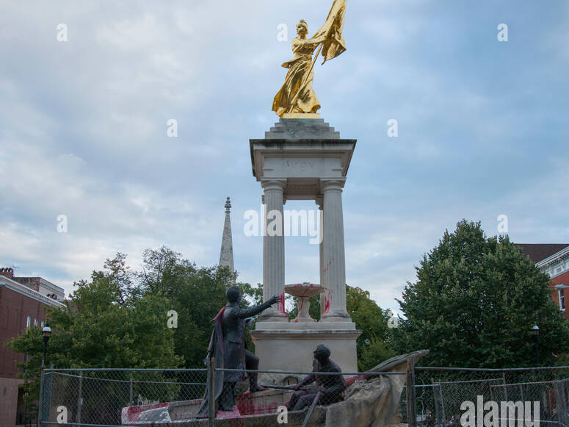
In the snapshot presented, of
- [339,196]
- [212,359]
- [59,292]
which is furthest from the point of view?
[59,292]

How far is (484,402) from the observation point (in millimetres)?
14799

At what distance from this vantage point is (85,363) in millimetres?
29944

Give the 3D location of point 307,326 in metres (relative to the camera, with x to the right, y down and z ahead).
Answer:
(0.62, 3.11, 15.75)

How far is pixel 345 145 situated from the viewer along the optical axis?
18.0m

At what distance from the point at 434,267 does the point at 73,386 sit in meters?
24.3

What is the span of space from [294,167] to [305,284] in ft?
16.0

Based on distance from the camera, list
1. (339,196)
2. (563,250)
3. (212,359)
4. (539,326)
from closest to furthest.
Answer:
(212,359) → (339,196) → (539,326) → (563,250)

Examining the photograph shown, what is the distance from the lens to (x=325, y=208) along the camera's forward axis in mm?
18021

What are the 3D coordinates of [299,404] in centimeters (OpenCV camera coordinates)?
(25, 307, 913)

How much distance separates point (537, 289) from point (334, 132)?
56.7 feet

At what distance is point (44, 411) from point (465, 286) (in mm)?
26197

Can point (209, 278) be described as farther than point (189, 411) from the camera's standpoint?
Yes

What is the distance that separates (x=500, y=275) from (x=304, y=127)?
16.2m

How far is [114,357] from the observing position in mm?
30063

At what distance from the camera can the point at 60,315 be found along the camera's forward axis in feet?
106

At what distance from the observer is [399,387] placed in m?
8.73

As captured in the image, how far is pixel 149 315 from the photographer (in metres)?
33.0

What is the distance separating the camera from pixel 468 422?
1404 centimetres

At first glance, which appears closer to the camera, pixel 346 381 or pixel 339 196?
pixel 346 381

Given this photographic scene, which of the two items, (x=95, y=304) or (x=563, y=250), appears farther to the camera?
(x=563, y=250)

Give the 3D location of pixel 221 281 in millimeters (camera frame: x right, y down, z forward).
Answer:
(-5784, 6272, 52817)

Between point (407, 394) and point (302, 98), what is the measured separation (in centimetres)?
1356
